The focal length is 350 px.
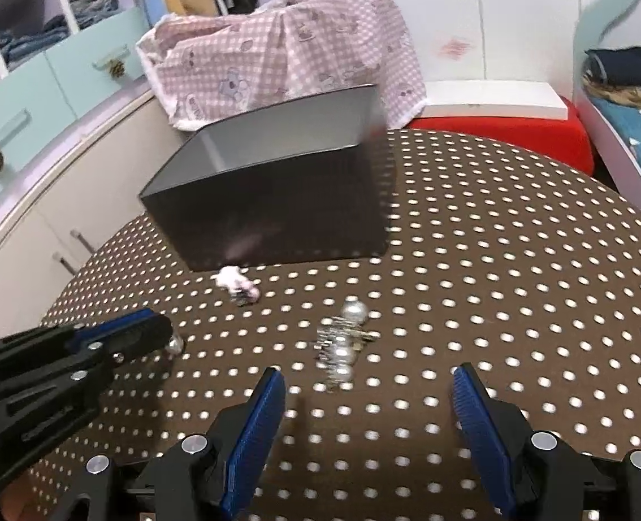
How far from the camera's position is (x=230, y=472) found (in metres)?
0.068

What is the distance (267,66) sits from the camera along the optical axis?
676 millimetres

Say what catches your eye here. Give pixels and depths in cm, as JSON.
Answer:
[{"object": "red stool", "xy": [512, 132], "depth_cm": 98.2}]

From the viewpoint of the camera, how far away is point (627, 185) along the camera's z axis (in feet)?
2.172

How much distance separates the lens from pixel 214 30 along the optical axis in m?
0.865

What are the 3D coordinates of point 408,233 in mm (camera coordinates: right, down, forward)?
(51, -16, 197)

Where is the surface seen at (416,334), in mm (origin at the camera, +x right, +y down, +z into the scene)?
(43, 33, 150)

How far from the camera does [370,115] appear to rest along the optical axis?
0.563 ft

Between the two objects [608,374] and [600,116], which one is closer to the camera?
[608,374]

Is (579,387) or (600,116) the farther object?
(600,116)

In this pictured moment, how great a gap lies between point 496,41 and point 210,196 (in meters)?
1.408

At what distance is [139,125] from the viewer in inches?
31.78

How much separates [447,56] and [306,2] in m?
0.771

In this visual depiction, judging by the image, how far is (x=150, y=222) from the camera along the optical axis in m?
0.324

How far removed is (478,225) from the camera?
18.5 cm

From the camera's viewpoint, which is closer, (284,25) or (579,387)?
(579,387)

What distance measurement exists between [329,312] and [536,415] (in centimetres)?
10.9

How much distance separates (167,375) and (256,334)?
61 mm
